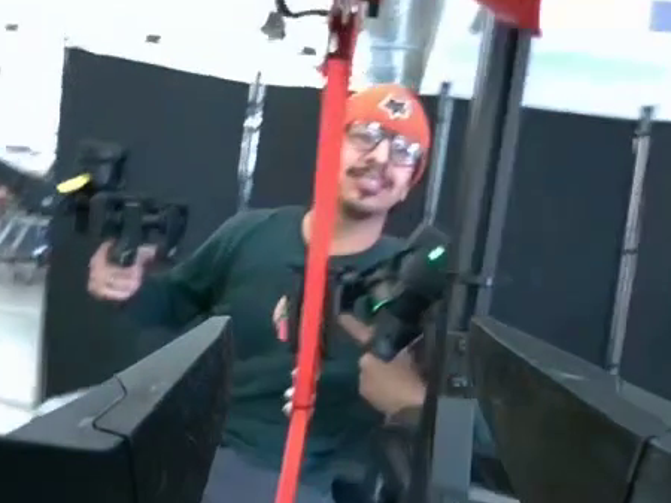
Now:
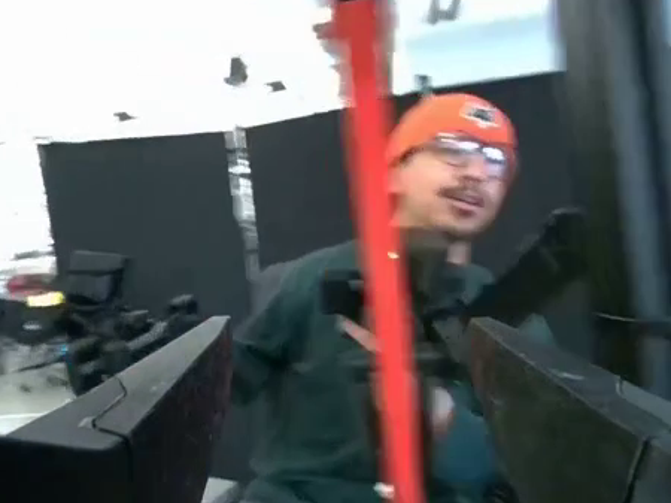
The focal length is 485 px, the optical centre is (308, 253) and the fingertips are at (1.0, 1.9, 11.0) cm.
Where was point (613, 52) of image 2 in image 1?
[487, 117]
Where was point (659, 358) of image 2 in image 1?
[460, 296]
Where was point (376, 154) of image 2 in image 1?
[334, 137]
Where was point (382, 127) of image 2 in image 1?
[340, 115]
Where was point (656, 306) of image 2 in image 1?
[466, 266]
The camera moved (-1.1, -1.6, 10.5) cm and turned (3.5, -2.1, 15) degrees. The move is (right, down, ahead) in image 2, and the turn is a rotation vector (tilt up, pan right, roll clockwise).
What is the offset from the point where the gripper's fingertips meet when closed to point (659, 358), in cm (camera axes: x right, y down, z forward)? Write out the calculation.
In image 1: (460, 296)
Lens distortion: small
Without the rotation = (460, 296) rotated by (-3.5, 2.1, -15) degrees = (490, 282)
Parallax in x = 490 - 659 = -169 px
Pixels from centre = 490 - 308 = 182 px
Depth = (focal length × move right - pixels from centre × move ahead) / parallax = (485 × (-1.1) - 182 × 10.5) / (-169) = (-533.5 - 1911) / (-169) = -2444.5 / (-169) = 14.5 cm
Right of the camera ≈ 10.7 cm
Down from the camera ≈ 3.2 cm
Offset = (right, down, depth) - fingertips = (10.7, 3.2, 14.5) - (1.0, 1.9, 11.0) = (9.7, 1.3, 3.5) cm
Between the fingers? no
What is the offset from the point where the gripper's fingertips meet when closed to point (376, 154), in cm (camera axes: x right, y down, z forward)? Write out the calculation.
In image 1: (334, 137)
Lens distortion: small
Without the rotation = (334, 137) rotated by (-3.5, 2.1, -15) degrees = (324, 162)
Parallax in x = 324 - 376 = -52 px
Pixels from centre = 324 - 308 = 16 px
Depth = (focal length × move right - pixels from centre × move ahead) / parallax = (485 × (-1.1) - 16 × 10.5) / (-52) = (-533.5 - 168) / (-52) = -701.5 / (-52) = 13.5 cm
Right of the camera = (x - centre x) × depth / focal length = (376 - 308) × 13.5 / 485 = 1.9 cm
Down from the camera = (y - centre y) × depth / focal length = (154 - 253) × 13.5 / 485 = -2.8 cm
Offset = (right, down, depth) - fingertips = (1.9, -2.8, 13.5) - (1.0, 1.9, 11.0) = (0.9, -4.7, 2.5) cm
Between the fingers? no
